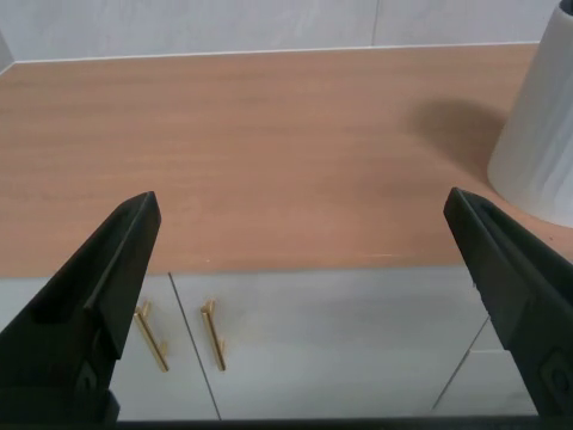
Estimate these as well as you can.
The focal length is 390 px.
Query: Distance, the surface at <56, 159> to the surface at <154, 274>, in cm?
Result: 28 cm
Query: Is it the case that the surface at <154, 274> lies farther from the camera than the surface at <291, 37>?
Result: no
Query: what depth is the surface at <196, 296> at
I need it in cm.
Result: 44 cm
Query: Compute the depth of the surface at <534, 140> in camera coordinates. I need it in cm.
Result: 40 cm
Query: which is deeper the surface at <56, 159> or the surface at <273, 209>
Result: the surface at <56, 159>
Query: At what distance from the camera does the surface at <287, 298> appear, in cm?
Result: 45 cm
Query: Please compute the straight-line distance between the surface at <273, 209> and the surface at <534, 140>. I need it in cm.
Result: 28 cm
